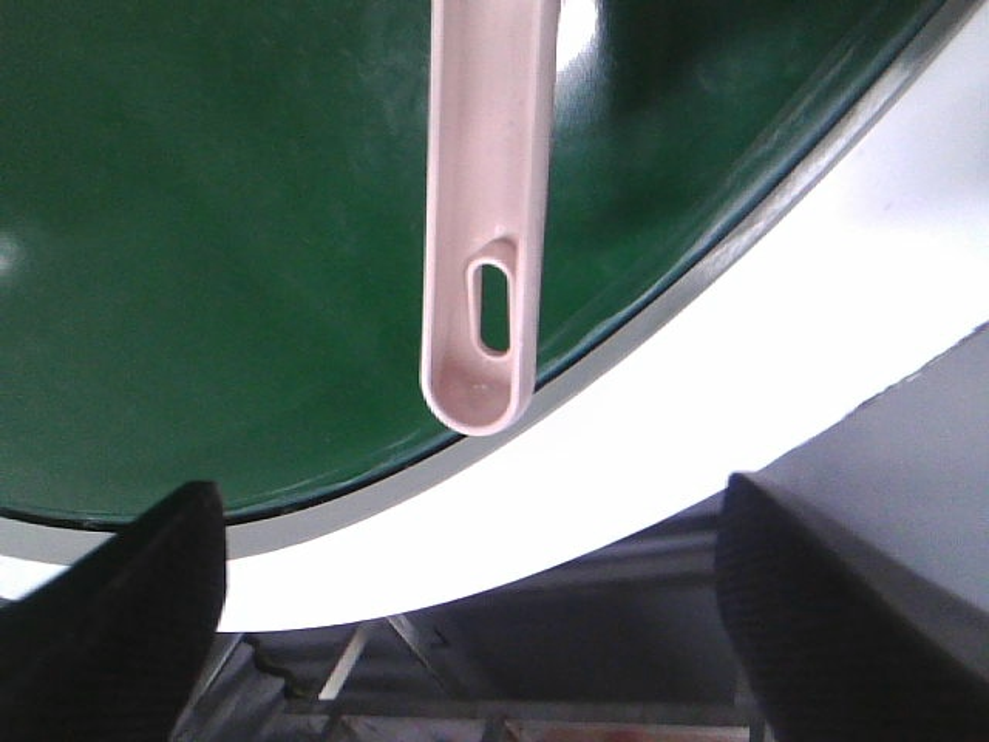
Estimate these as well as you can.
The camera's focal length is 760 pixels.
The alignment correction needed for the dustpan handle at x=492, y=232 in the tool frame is 0.006 metres right and 0.023 metres up.
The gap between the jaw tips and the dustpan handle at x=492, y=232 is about 0.101 metres.
